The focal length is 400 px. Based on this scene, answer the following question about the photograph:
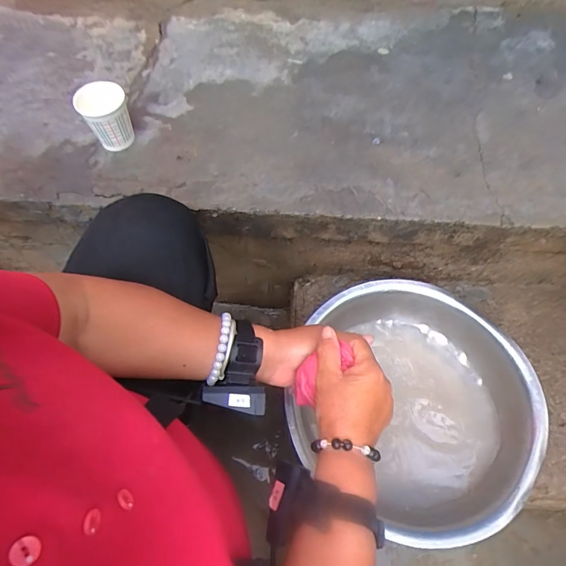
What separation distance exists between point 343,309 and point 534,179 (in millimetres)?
354

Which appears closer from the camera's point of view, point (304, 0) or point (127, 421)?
point (127, 421)

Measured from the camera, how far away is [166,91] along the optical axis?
711 millimetres

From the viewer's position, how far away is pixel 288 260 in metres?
0.74

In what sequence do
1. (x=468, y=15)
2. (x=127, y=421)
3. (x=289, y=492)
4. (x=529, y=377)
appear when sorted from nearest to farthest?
(x=127, y=421) → (x=289, y=492) → (x=529, y=377) → (x=468, y=15)

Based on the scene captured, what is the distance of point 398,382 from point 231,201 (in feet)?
1.30

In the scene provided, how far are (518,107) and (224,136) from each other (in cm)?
51.0

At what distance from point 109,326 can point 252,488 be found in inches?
20.60

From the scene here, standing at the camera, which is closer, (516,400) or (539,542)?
(516,400)

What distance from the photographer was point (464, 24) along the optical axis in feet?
2.64

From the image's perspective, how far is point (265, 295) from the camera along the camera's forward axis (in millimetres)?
870

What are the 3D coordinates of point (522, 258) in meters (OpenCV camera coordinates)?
(0.413, -0.043, 0.695)

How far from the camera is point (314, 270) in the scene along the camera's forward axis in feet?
2.52

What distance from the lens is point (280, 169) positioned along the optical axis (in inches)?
24.74

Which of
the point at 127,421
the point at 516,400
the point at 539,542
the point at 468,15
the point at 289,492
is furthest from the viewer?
the point at 468,15

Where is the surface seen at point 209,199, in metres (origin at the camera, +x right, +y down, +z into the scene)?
(-0.110, -0.124, 0.600)

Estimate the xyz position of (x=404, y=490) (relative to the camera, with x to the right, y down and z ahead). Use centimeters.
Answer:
(17.8, 30.4, 59.0)

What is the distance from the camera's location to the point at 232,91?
2.344ft

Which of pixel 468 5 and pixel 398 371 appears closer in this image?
pixel 398 371

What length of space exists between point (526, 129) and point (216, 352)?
63.0 centimetres

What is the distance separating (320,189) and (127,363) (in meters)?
0.38

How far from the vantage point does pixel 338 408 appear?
379mm

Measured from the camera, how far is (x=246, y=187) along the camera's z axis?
61.6 centimetres
